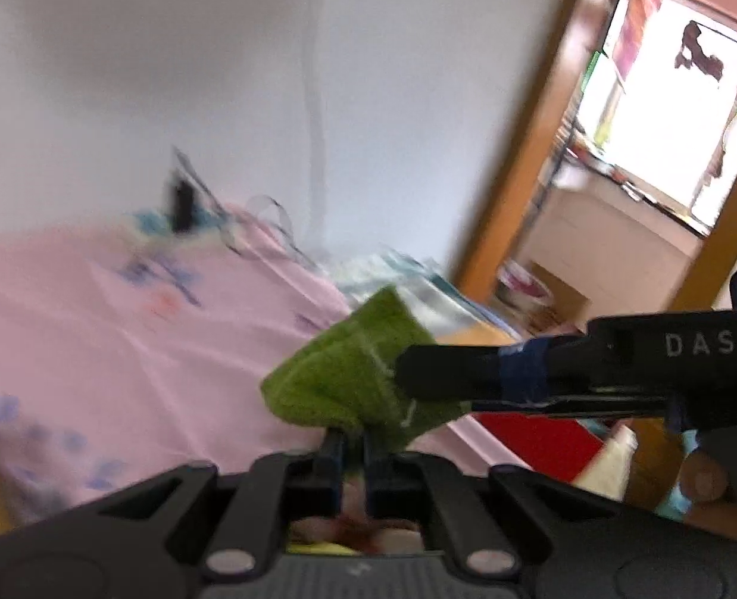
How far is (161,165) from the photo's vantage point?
2.024 ft

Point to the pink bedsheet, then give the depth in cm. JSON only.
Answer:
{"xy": [122, 346], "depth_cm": 40.7}

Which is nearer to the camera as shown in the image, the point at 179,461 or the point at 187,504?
the point at 187,504

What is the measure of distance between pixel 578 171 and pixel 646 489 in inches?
55.42

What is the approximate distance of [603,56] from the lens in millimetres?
1378

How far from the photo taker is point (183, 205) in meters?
0.543

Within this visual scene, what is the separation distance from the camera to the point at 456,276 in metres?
1.568

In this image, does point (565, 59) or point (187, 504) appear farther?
point (565, 59)

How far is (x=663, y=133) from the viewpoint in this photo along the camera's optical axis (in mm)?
1756

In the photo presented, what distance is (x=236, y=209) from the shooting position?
724mm

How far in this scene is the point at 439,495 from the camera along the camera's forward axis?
0.257ft

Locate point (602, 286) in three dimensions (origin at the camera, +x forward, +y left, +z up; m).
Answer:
(2.199, -1.280, 0.084)

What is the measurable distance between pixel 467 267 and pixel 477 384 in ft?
4.779

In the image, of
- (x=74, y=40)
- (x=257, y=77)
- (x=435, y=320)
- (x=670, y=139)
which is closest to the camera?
(x=74, y=40)

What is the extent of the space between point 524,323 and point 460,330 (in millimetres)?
1200

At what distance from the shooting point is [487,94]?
1100 millimetres

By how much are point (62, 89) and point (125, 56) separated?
0.098 m

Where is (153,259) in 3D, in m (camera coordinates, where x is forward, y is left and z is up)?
(0.551, 0.291, 0.057)
